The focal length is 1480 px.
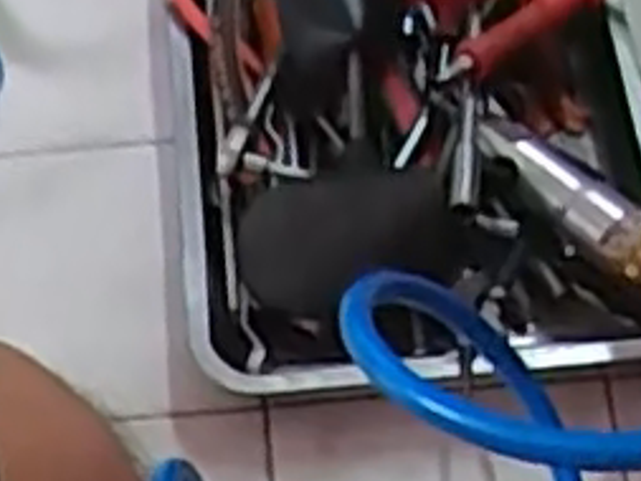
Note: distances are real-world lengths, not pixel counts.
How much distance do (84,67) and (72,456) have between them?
29.47 inches

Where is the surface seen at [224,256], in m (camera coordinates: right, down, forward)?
(-0.059, 0.010, 0.912)

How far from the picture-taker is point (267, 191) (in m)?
0.885

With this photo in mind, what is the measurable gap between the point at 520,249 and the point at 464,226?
0.052 m

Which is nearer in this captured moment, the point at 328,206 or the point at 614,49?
the point at 328,206

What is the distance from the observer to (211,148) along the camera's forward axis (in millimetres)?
910

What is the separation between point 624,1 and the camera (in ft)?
3.199

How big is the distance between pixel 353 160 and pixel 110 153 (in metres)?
0.172

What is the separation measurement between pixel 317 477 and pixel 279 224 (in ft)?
0.490

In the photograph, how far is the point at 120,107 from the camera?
99.4 centimetres

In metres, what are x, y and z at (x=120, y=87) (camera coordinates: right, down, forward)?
(-0.134, -0.103, 1.005)

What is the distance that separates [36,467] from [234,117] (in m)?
0.634

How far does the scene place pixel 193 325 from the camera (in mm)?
856

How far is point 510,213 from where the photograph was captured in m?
0.887

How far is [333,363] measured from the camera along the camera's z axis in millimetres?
850

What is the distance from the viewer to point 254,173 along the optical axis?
0.898m

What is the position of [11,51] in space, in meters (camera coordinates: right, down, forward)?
(-0.218, -0.132, 1.056)

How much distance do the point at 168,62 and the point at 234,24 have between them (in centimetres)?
5.0

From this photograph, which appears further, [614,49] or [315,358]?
[614,49]

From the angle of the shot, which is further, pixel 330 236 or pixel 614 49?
pixel 614 49

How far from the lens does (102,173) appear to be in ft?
3.176
